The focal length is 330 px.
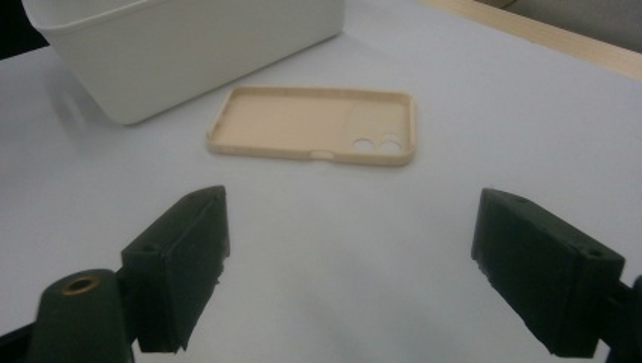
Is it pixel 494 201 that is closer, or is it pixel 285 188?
pixel 494 201

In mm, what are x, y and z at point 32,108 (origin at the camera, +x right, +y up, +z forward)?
(-281, 71, 319)

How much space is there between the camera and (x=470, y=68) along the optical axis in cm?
31.1

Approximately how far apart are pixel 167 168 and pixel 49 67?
242mm

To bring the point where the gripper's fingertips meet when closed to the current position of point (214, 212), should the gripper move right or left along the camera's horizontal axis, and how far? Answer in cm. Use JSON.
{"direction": "left", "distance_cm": 3.6}

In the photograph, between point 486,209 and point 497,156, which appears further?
point 497,156

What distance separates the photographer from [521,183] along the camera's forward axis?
224 mm

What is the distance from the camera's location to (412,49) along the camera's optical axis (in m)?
0.34

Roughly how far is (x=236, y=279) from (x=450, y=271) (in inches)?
4.97

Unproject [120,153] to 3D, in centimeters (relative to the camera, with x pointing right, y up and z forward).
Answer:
(-16.6, 2.3, 27.2)

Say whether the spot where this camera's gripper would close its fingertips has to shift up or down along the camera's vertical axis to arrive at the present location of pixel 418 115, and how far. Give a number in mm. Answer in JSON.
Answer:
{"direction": "up", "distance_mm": 62}

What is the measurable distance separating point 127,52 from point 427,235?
0.26 m

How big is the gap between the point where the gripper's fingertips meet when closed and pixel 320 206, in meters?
0.12

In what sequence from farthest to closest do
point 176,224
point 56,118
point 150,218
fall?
1. point 56,118
2. point 150,218
3. point 176,224

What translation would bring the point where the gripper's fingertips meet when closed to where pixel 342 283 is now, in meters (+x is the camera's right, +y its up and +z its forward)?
(0.004, -0.053, 0.079)

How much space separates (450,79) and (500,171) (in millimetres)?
112

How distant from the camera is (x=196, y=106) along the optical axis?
0.998 ft

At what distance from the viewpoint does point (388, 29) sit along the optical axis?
0.37 meters

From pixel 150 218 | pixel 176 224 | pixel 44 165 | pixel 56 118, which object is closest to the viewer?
pixel 176 224

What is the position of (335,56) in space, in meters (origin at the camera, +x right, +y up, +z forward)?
(0.016, 0.129, 0.342)

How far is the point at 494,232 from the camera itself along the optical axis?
8.9 centimetres

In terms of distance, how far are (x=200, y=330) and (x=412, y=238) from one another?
0.14 meters

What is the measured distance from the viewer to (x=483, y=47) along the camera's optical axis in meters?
0.33

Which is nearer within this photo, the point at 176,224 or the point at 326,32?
the point at 176,224

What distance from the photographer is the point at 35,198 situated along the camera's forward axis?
247mm

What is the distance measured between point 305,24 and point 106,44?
0.18 meters

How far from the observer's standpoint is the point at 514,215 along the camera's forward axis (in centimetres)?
8.2
